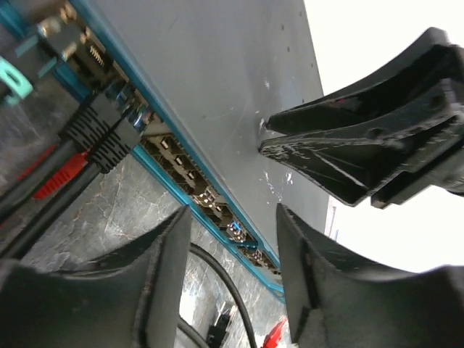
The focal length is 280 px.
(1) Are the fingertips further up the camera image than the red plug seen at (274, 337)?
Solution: Yes.
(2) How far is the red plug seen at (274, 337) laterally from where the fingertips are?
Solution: Estimate: 1.4 inches right.
